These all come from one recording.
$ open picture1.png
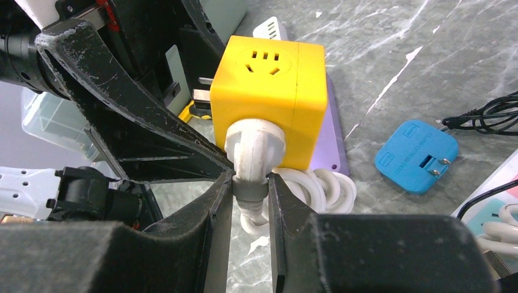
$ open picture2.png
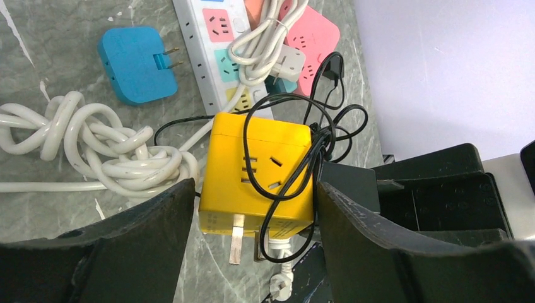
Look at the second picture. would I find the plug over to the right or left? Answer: Left.
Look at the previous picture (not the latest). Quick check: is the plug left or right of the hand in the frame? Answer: Right.
